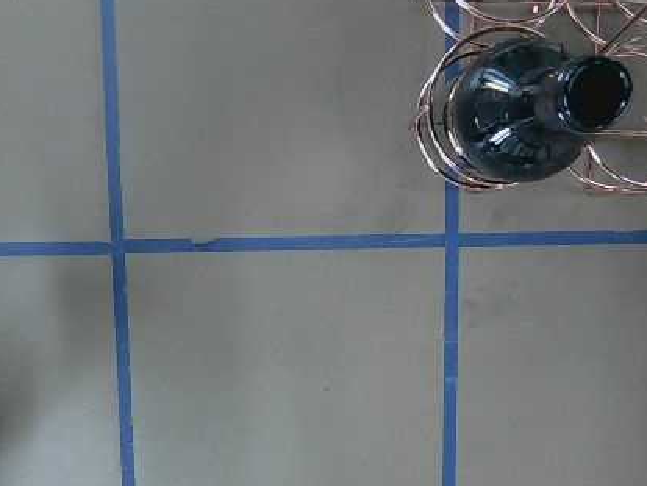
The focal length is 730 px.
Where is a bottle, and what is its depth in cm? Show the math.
Position in the image: (524, 132)
Opposite edges: (485, 50), (579, 150)
Apparent size = sqrt((579 - 485)^2 + (150 - 50)^2) = 137 px
Actual size ≈ 6.9 cm
Depth = focal length * actual size / apparent size = 730 * 6.9 / 137 = 36.8 cm
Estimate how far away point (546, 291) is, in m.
0.534
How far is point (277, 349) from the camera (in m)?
0.544
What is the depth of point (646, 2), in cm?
50.8
